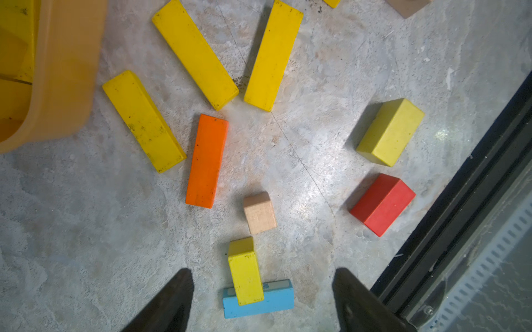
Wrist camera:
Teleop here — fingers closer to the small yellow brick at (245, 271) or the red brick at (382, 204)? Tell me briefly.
The small yellow brick is the closer one.
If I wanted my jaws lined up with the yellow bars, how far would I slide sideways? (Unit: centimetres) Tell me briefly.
Probably 6.3 cm to the left.
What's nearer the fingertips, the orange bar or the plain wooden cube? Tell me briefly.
The plain wooden cube is nearest.
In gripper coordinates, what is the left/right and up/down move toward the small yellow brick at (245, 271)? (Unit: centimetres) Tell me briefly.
Move 1.8 cm to the left and 9.3 cm down.
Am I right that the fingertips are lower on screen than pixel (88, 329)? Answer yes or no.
No.
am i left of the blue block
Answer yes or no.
yes
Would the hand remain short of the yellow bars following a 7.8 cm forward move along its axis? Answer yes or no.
yes
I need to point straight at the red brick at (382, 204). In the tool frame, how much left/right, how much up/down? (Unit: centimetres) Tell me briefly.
Go 12.8 cm to the right and 3.4 cm down.
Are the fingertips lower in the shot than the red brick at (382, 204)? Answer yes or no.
Yes.
